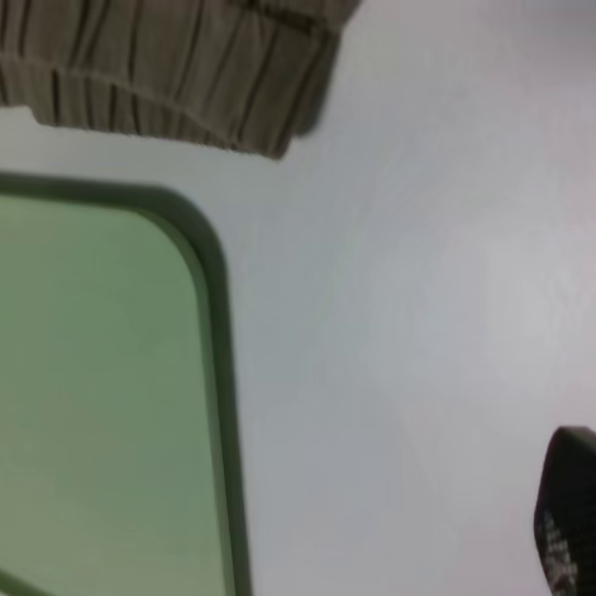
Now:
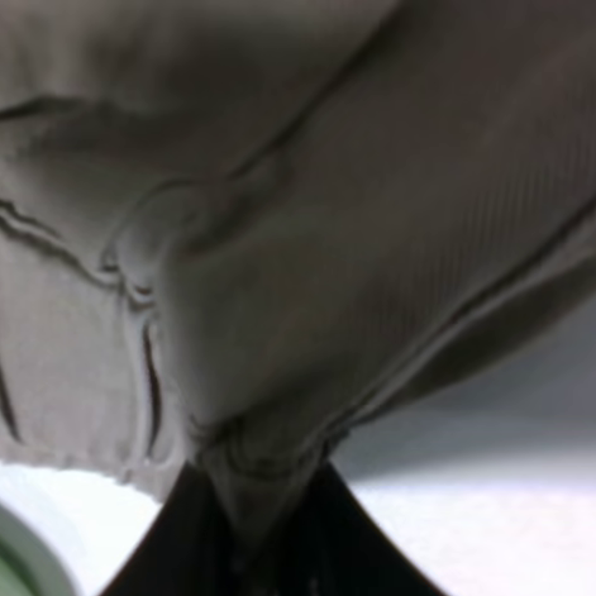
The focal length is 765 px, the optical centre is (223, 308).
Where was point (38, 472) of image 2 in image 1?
[210, 153]
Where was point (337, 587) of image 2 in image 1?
on the gripper
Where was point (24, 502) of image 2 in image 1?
[202, 185]
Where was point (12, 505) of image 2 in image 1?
[196, 190]
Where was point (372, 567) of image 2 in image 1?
on the gripper
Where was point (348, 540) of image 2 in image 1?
on the gripper
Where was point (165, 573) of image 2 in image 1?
on the gripper
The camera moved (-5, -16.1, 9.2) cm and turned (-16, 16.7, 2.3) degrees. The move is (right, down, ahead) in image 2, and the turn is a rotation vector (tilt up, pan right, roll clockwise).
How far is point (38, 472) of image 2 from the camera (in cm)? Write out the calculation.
Same point in image 1: (210, 153)
Lens distortion: small
Corrected for the turn = (210, 153) rotated by (16, -16.7, -2.3) degrees = (-49, -101)
Disparity in y = -101 - 472 = -573 px
Pixels from centre = -101 - 308 = -409 px
Depth = (focal length * move down - pixels from centre * move ahead) / disparity = (765 * (-16.1) - (-409) * 9.2) / (-573) = (-12316.5 - (-3762.8)) / (-573) = -8553.7 / (-573) = 14.9 cm
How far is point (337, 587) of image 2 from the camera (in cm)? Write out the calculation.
Same point in image 1: it moves with the camera, so can't triangulate
Depth by eye ≈ 8.2 cm
